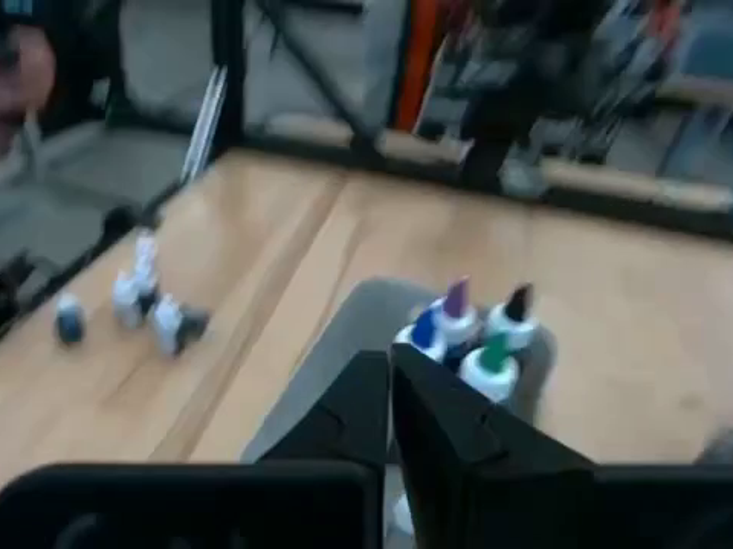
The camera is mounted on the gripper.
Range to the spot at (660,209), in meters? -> 0.667 m from the camera.
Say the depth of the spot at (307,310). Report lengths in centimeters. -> Its depth is about 43.9 cm.
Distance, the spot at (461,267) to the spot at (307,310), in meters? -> Best guess: 0.181 m.
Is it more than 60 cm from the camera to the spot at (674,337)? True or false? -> False.
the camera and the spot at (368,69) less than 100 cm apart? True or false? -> False.
